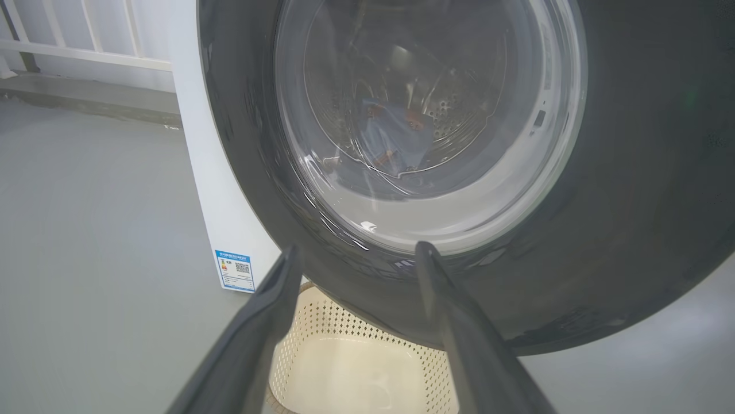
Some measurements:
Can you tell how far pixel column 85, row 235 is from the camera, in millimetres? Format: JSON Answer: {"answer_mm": 645}
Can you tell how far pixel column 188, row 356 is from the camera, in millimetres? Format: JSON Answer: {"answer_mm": 478}
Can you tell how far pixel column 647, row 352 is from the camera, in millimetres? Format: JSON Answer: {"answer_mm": 610}
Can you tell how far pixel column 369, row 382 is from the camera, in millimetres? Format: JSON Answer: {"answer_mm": 499}
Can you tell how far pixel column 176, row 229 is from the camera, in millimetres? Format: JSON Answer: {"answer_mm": 709}
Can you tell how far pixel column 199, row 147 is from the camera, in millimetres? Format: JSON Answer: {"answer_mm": 394}
